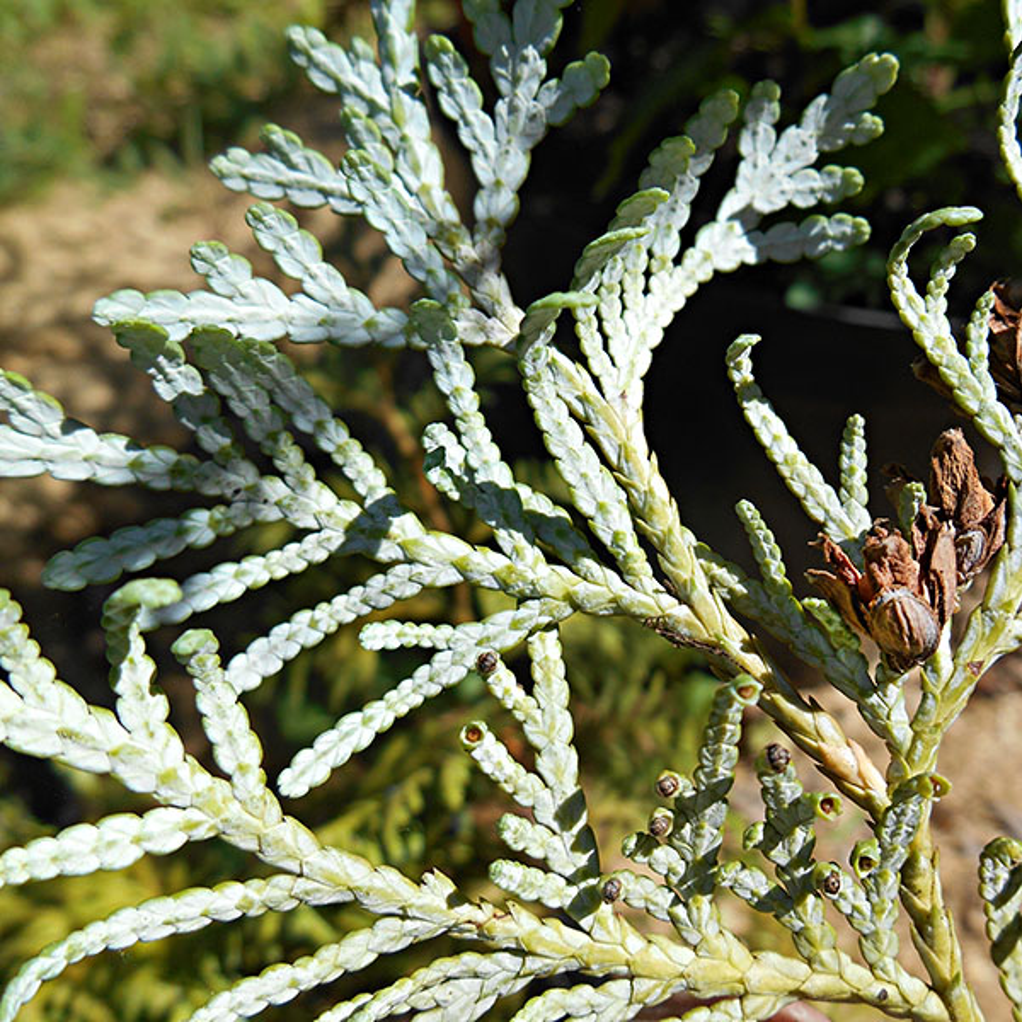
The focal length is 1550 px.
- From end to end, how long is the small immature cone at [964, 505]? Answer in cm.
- 1.1 centimetres
